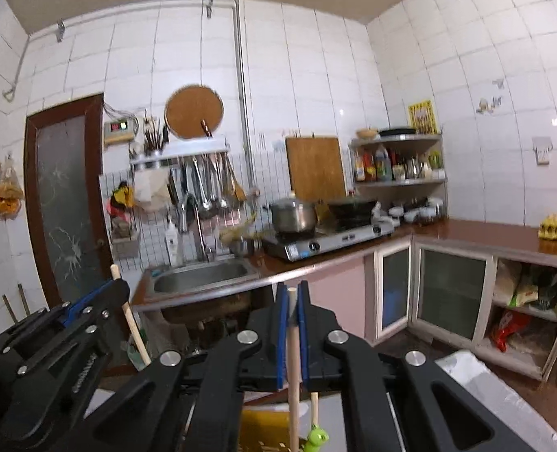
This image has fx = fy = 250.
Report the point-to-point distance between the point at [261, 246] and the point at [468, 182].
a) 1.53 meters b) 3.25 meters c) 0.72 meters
a
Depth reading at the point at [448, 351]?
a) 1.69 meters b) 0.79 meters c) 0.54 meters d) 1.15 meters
d
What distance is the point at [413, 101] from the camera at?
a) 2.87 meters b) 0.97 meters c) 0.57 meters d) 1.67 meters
d
